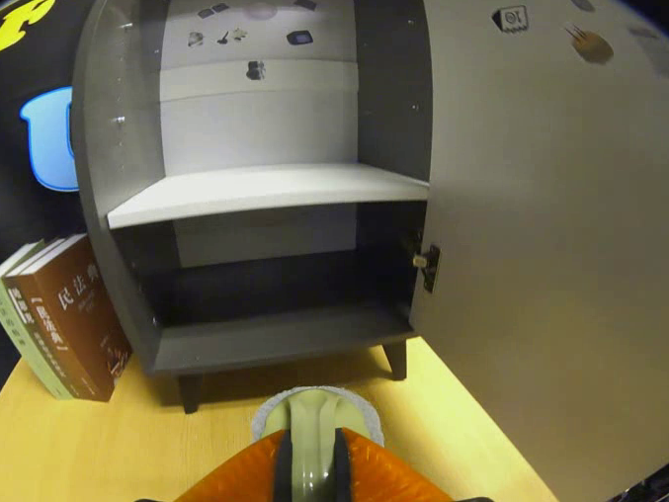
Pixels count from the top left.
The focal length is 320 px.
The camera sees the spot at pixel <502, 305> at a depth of 24.1 cm.
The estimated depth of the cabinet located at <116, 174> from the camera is 27.8 cm.
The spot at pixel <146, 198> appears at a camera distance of 31.0 cm.
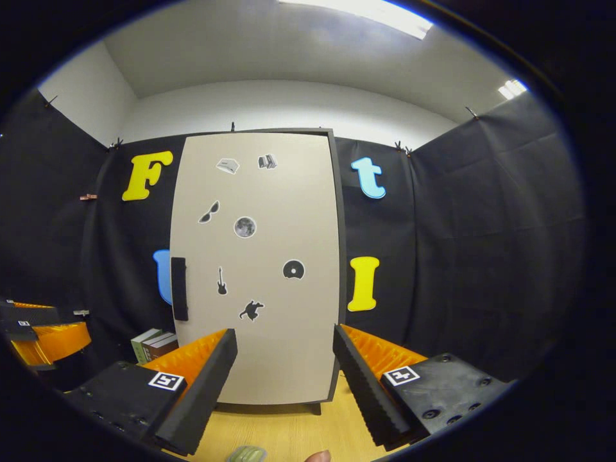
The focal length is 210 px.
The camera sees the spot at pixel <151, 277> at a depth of 69.4 cm.
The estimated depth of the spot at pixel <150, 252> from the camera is 70.7 cm.
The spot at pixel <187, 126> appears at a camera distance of 88.3 cm.
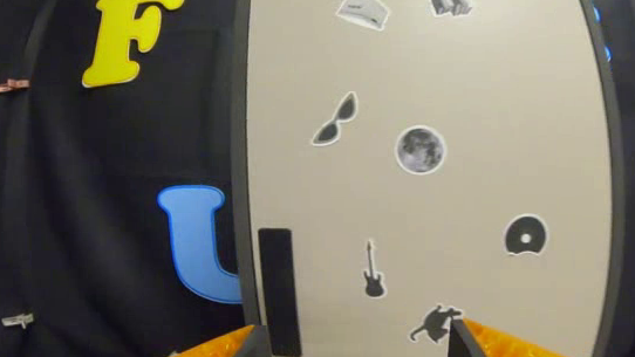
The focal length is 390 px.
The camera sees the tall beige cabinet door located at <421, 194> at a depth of 32.5 cm.
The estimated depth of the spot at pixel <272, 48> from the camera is 34.9 cm.
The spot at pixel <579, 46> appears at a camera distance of 29.1 cm.
